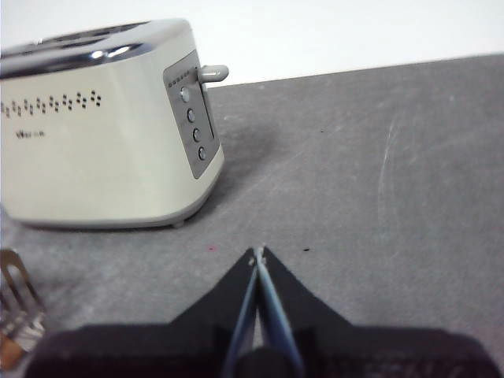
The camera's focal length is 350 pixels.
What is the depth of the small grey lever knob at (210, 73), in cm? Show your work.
Physical size: about 3.1 cm
Edge pixels: (198, 74), (228, 73)
Size in the image = sqrt((228 - 198)^2 + (74 - 73)^2) = 30 px
Distance = focal length * physical size / size in the image = 350 * 3.1 / 30 = 36.2 cm
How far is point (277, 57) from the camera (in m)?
0.738
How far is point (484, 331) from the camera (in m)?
0.222
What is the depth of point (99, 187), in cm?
34.0
